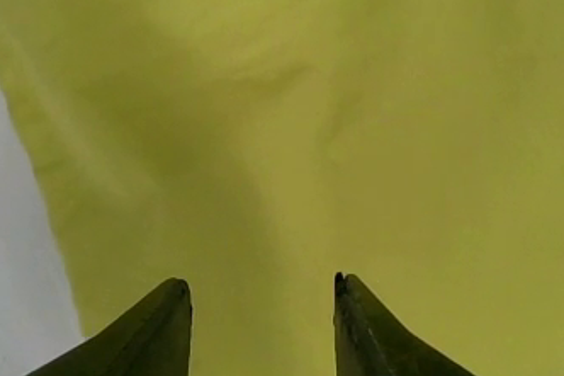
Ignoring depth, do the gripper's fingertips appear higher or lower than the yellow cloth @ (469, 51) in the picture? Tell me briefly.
In the picture, the gripper's fingertips appear lower than the yellow cloth @ (469, 51).
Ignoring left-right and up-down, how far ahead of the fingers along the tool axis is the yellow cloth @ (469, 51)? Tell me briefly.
Around 10.4 cm forward.
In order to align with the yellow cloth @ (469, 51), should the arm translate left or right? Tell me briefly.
Looks like right.
